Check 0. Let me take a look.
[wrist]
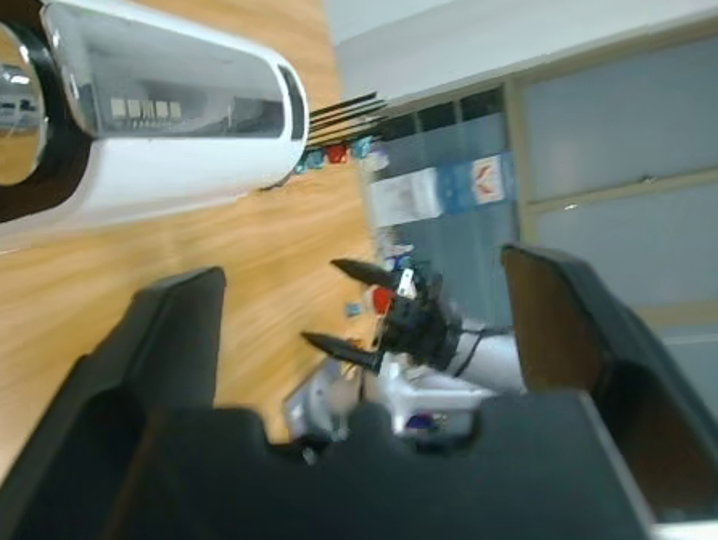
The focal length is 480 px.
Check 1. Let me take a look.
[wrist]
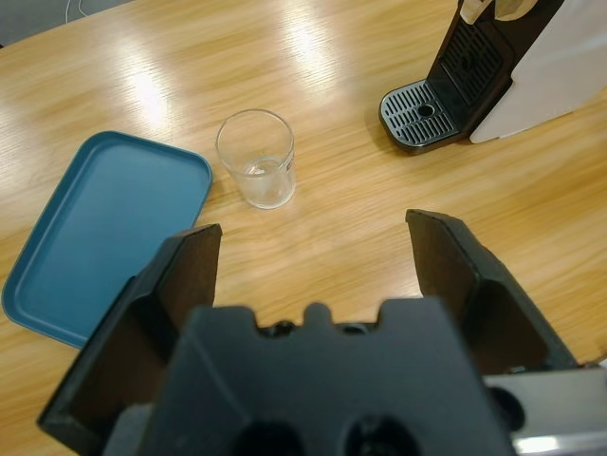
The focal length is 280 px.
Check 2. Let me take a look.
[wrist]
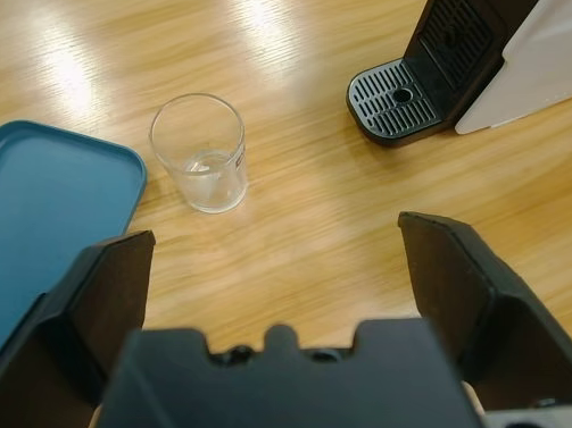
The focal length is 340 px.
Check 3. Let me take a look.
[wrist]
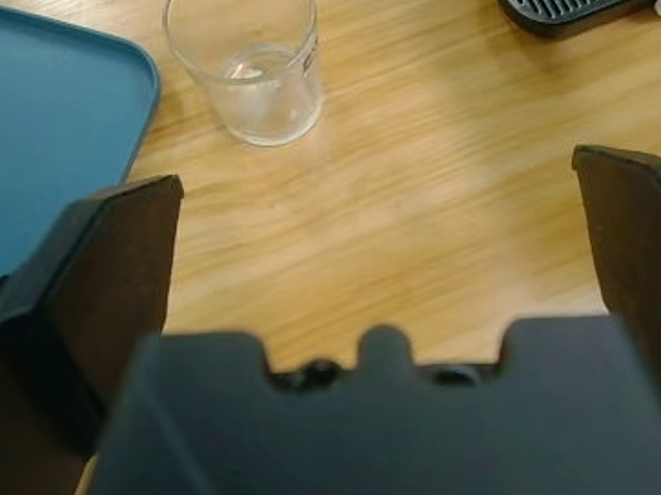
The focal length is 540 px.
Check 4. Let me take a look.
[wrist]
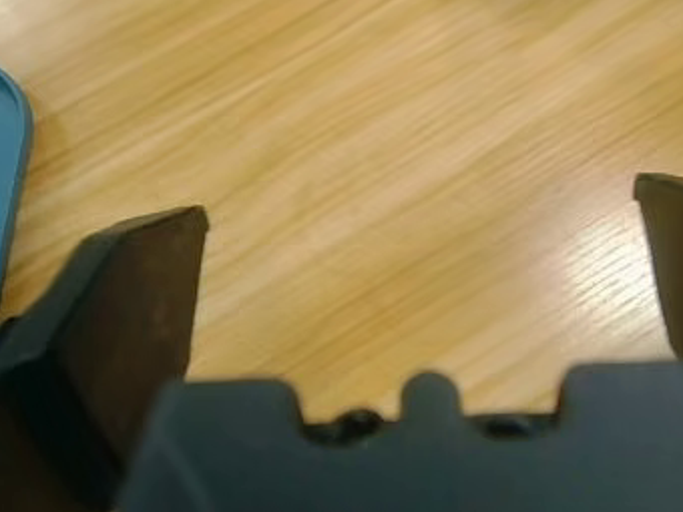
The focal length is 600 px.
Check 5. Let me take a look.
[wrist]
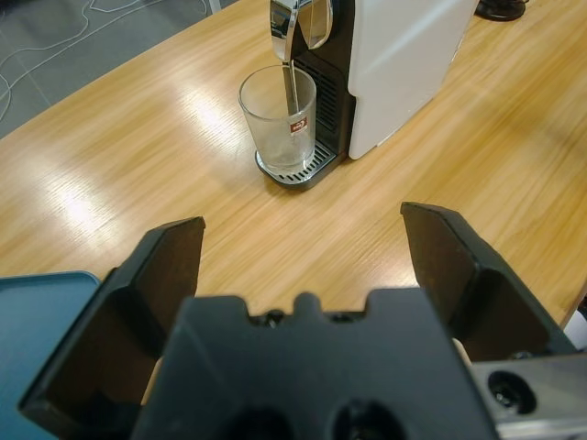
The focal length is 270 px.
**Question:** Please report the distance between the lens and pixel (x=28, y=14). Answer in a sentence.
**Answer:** Pixel (x=28, y=14) sits about 2.05 meters away.

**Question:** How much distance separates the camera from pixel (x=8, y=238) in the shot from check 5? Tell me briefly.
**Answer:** 0.33 meters, roughly.

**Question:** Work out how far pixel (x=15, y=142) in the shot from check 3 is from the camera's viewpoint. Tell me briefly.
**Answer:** Looks like 0.34 meters.

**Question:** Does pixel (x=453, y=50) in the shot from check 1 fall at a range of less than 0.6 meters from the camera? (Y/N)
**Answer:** Y

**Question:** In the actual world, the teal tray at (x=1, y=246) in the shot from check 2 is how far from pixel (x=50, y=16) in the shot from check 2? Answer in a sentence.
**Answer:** I'd say 0.28 meters.

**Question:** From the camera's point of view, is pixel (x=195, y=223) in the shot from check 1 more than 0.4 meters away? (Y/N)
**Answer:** N

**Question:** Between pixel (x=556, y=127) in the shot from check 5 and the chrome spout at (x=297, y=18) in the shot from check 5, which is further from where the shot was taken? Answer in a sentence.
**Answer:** Pixel (x=556, y=127) in the shot from check 5 is farther.

